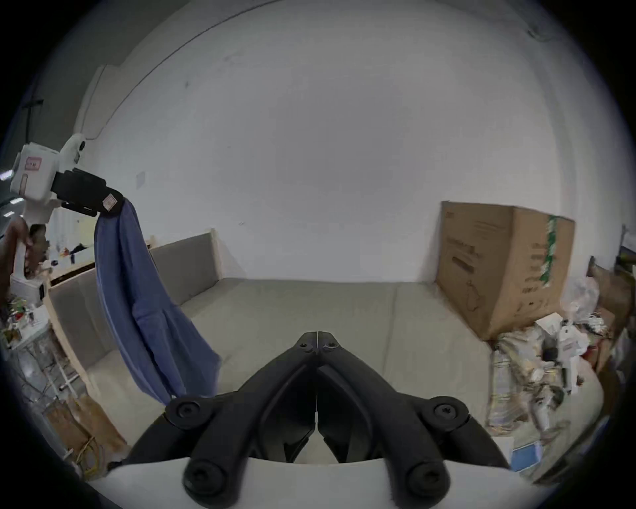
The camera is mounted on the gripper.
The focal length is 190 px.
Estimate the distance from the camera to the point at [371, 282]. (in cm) 111.6 cm
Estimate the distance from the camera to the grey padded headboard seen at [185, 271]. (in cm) 95.6 cm
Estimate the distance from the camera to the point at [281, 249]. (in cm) 119.1 cm
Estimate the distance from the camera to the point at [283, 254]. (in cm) 119.7 cm
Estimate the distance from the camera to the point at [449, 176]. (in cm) 86.3 cm
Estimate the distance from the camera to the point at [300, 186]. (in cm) 106.1 cm
